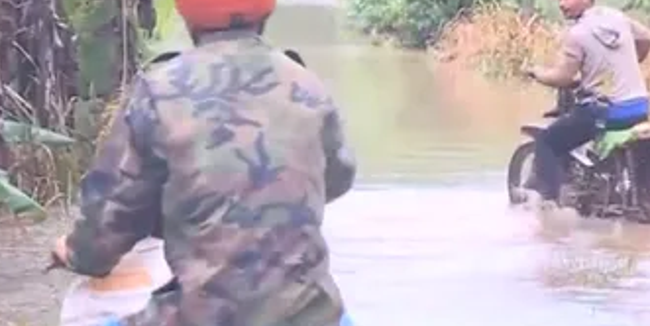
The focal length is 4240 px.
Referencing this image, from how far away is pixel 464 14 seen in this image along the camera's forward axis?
1145 cm

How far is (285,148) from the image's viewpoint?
7127 millimetres

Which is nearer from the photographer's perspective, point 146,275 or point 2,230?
point 146,275

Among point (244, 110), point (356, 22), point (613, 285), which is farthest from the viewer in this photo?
point (613, 285)

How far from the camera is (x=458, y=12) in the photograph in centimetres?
1137

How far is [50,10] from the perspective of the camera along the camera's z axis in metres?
13.0

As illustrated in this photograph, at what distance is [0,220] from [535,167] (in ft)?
7.12

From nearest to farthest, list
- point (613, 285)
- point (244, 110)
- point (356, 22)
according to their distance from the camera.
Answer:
point (244, 110)
point (356, 22)
point (613, 285)

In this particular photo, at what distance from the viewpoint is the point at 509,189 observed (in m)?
13.7

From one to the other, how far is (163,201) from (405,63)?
500 centimetres

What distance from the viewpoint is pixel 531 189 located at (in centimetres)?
1403

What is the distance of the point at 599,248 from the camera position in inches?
565

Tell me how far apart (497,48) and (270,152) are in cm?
508

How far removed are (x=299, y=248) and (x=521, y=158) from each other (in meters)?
6.59

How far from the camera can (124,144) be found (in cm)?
710

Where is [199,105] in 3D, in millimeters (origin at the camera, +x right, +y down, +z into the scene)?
(-210, -97, 7071)

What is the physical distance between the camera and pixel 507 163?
13788 millimetres

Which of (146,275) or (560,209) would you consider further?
(560,209)

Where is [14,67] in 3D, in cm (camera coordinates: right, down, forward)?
(-95, -29, 1295)

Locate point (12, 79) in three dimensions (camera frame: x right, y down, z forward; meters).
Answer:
(-0.95, -0.26, 12.96)

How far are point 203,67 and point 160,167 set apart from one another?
0.18m

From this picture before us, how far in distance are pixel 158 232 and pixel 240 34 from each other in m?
0.37

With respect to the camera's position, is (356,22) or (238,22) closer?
(238,22)
